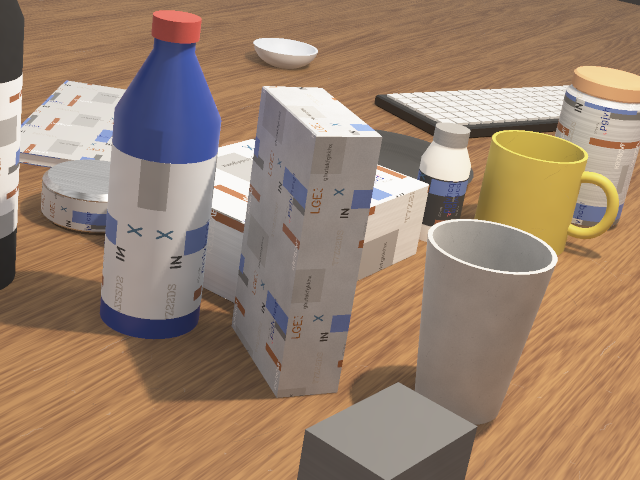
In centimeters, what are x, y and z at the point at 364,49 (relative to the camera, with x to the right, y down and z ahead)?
(6.5, -27.9, 157.7)

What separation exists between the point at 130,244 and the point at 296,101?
0.469 feet

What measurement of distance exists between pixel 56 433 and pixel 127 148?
0.593 feet

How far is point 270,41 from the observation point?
144.8 centimetres

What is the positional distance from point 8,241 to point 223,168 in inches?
7.28

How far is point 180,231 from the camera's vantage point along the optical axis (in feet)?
2.274

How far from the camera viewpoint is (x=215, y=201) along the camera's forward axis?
78.7 cm

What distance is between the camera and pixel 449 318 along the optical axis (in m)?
0.649

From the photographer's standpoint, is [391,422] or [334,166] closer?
[391,422]

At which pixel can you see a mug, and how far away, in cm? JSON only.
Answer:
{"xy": [540, 187], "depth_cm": 91.9}

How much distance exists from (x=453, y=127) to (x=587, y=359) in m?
0.245

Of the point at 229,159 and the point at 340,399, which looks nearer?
the point at 340,399

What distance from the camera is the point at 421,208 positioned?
89.2 centimetres

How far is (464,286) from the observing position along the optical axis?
2.081ft

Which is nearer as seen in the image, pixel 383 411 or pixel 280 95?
pixel 383 411

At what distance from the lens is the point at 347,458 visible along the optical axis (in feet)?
1.707

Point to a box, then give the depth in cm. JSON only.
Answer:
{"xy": [303, 237], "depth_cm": 63.1}

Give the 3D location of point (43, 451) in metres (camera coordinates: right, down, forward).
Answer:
(-0.152, 0.116, 0.591)

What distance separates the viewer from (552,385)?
0.741m
